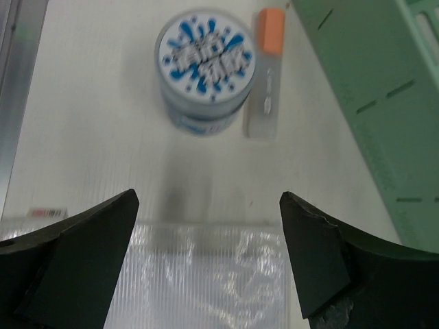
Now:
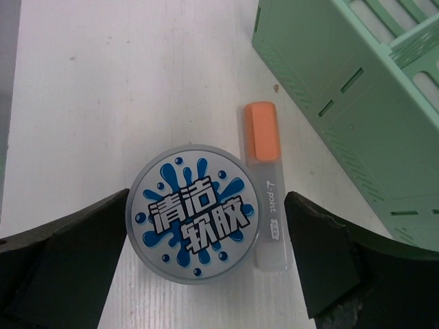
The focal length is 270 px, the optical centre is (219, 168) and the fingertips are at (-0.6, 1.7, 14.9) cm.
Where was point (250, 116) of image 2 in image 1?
[264, 18]
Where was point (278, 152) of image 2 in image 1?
[280, 49]
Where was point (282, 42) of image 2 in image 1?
out of view
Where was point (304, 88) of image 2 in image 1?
[310, 3]
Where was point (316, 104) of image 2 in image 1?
[318, 17]
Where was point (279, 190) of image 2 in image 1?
[276, 78]
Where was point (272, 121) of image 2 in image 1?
[281, 24]
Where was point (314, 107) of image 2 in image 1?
[315, 21]
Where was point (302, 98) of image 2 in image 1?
[307, 14]
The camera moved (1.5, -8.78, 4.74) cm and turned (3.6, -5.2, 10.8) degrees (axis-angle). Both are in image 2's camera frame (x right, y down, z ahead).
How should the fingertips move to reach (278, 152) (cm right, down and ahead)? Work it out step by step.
Same point in image 1: (280, 49)
Lens distortion: small
With the camera's turn undone = (280, 49) rotated by (-3.6, 5.2, -10.8) degrees = (282, 55)
Parallax in y = 55 - 152 = -97 px
Pixels from centre = 55 - 168 = -113 px
Depth = (focal length × move down - pixels from centre × move ahead) / parallax = (270 × (-8.78) - (-113) × 4.74) / (-97) = (-2370.6 - (-535.62)) / (-97) = -1834.98 / (-97) = 18.9 cm
Right of the camera = (x - centre x) × depth / focal length = (278 - 219) × 18.9 / 270 = 4.1 cm
Down from the camera = (y - centre y) × depth / focal length = (152 - 168) × 18.9 / 270 = -1.1 cm
From the fingertips = (right, down, depth) - fingertips = (4.1, -1.1, 18.9) - (-0.6, 1.7, 14.9) = (4.7, -2.8, 4.0) cm
Between the fingers? no
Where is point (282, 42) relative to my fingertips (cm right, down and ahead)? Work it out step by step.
Same point in image 1: out of view, so can't triangulate
Estimated depth ≈ 17.9 cm
Right of the camera = (x - centre x) × depth / focal length = (282 - 219) × 17.9 / 270 = 4.2 cm
Down from the camera = (y - centre y) × depth / focal length = (42 - 168) × 17.9 / 270 = -8.4 cm
From the fingertips = (right, down, depth) - fingertips = (4.2, -8.4, 17.9) - (-0.6, 1.7, 14.9) = (4.8, -10.1, 3.0) cm
Between the fingers? no
